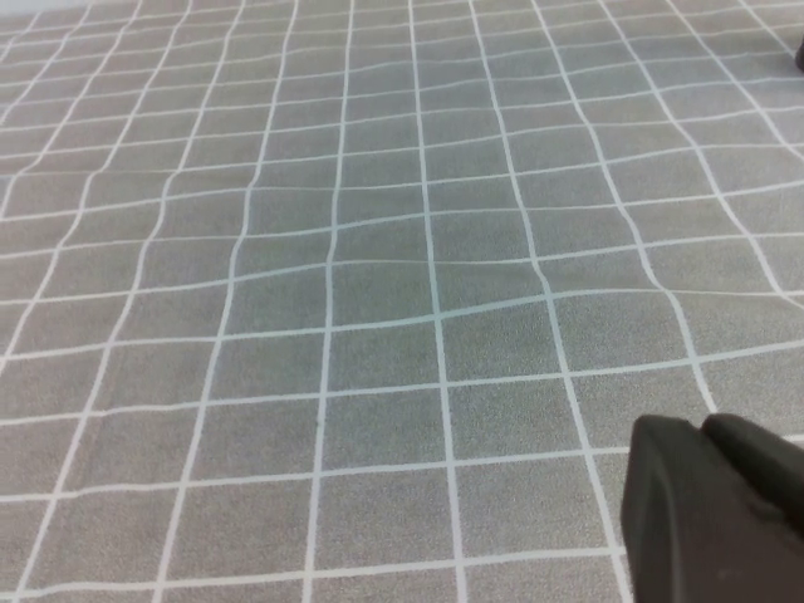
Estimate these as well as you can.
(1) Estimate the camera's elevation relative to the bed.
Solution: 22.4 cm
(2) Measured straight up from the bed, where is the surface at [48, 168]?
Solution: 0.0 cm
